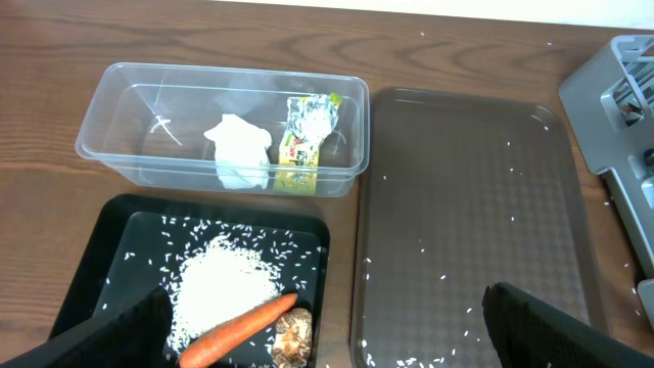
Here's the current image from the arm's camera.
* **fingertips to the carrot near (240, 327):** Left 10 centimeters, then down 22 centimeters, then forward 18 centimeters
* **side offset from the gripper to the rice near (220, 286):** Left 13 centimeters
* **L/R of the black tray near (124, 245) w.r.t. gripper:** Left
* **the wrapper near (304, 138) horizontal side vs hand:** Left
* **the rice near (220, 286) z-depth:** 39 centimeters
* **the tissue near (237, 148) offset from the gripper tips along pointing direction:** 35 centimeters
* **the tissue near (237, 148) left or right of hand:** Left
